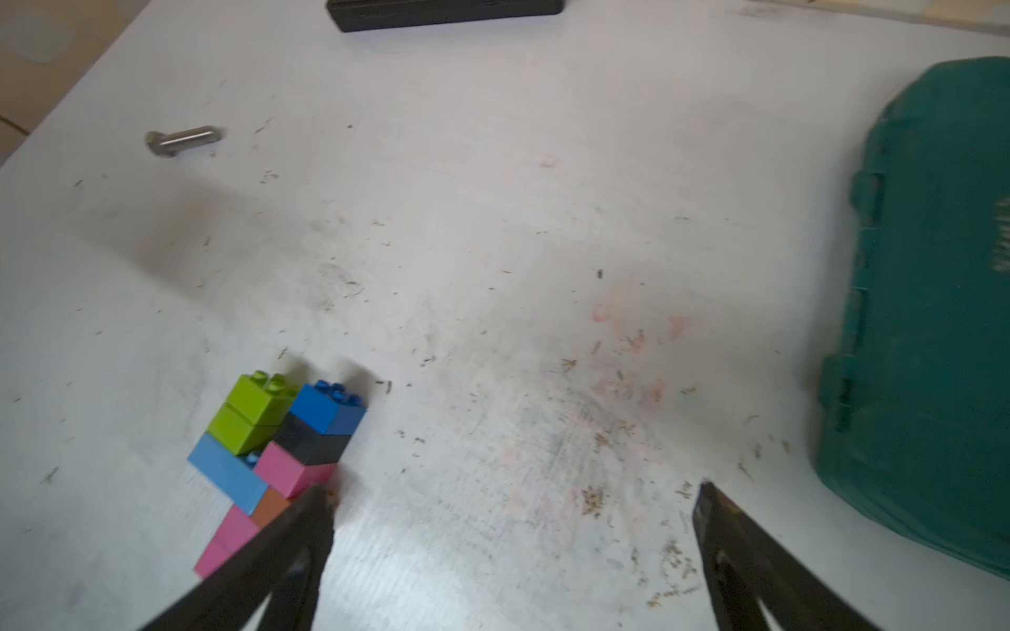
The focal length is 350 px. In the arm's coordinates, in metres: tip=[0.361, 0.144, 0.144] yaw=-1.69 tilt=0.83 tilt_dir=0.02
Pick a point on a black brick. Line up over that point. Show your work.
Black brick: at (308, 439)
Spot straight below the gripper: (548, 474)
Error right in the picture ≈ -0.149 m
Error up in the picture ≈ 0.018 m
Picture right, in the arm's axes = (cos(yaw), sin(yaw)) = (cos(-1.69), sin(-1.69)) = (-0.119, -0.993)
Picture up, in the arm's axes = (-sin(yaw), cos(yaw)) = (0.993, -0.119)
Move = error right * picture right + error up * picture up = -0.149 * (-0.119, -0.993) + 0.018 * (0.993, -0.119) = (0.036, 0.146) m
New position = tip + move = (0.361, 0.144) + (0.036, 0.146) = (0.397, 0.290) m
Length of the move = sqrt(0.036^2 + 0.146^2) = 0.150 m
Lined up to begin with (within 0.02 m)? 0.150 >= 0.02, so no
